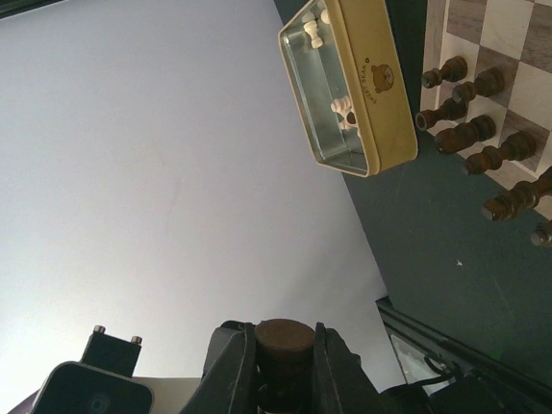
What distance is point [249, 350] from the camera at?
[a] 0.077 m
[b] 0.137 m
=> a
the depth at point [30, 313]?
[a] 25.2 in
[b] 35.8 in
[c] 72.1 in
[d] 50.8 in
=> a
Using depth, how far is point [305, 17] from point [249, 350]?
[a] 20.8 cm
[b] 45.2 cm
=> b
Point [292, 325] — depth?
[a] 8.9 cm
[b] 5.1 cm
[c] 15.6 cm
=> a
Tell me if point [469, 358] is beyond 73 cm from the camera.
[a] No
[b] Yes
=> a
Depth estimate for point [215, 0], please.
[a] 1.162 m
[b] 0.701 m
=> b
